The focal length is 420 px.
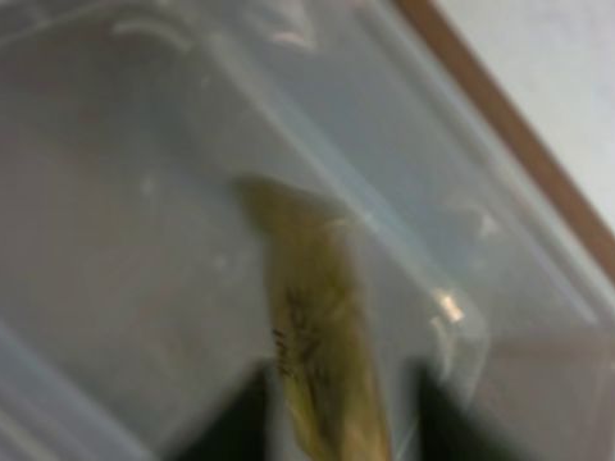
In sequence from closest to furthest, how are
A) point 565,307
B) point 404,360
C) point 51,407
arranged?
point 51,407 < point 565,307 < point 404,360

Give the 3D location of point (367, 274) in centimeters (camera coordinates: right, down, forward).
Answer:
(3.6, 2.7, 24.9)

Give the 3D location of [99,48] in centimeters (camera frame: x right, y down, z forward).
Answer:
(-10.6, -9.4, 22.3)

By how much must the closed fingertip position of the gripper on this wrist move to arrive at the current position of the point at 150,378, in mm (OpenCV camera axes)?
(-76, 30, 92)

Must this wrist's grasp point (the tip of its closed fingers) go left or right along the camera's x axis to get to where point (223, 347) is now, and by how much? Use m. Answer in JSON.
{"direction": "left", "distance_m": 0.048}

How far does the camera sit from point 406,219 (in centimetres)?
25.0

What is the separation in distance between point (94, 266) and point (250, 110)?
0.393 feet

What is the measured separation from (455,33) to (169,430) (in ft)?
1.231

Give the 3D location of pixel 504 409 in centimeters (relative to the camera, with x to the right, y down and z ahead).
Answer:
(10.3, 9.4, 20.7)

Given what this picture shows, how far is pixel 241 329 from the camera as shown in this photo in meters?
0.211

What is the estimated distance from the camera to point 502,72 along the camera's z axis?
0.365 meters

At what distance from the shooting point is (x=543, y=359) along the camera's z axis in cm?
20.9

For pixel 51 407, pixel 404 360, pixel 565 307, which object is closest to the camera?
pixel 51 407

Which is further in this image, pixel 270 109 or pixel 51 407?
pixel 270 109

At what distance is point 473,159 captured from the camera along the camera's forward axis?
0.602ft

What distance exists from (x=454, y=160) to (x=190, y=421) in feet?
0.552

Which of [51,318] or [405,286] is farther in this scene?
[405,286]

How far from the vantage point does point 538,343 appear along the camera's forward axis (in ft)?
0.716

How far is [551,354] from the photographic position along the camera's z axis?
20.7 cm

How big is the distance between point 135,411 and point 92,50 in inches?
6.94

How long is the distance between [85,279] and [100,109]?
8.6 cm

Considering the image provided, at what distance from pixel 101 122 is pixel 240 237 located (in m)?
0.087

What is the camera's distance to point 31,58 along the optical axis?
0.683 ft

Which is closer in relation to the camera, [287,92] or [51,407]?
[51,407]

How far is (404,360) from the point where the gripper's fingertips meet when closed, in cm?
16.2

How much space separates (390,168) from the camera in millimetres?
228

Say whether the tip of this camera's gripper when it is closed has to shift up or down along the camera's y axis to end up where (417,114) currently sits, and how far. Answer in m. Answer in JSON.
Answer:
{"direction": "up", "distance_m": 0.088}
